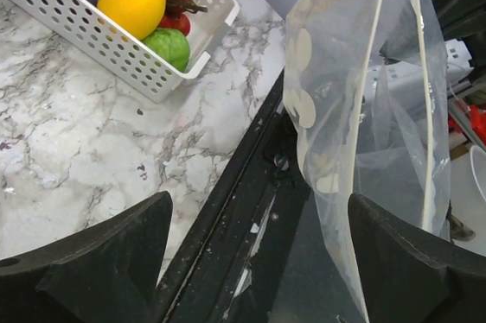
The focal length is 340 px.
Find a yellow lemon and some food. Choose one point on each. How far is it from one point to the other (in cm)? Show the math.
Yellow lemon: at (134, 0), depth ≈ 37.7 cm
Food: at (169, 43), depth ≈ 42.5 cm
Offset in the image plane ≈ 4.1 cm
Depth offset = 42.5 − 37.7 = 4.8 cm
Distance = √(offset in the image plane² + depth offset²) = √(4.1² + 4.8²) = 6.3 cm
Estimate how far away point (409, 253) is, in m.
0.082
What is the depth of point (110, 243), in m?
0.092
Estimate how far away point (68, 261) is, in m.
0.075
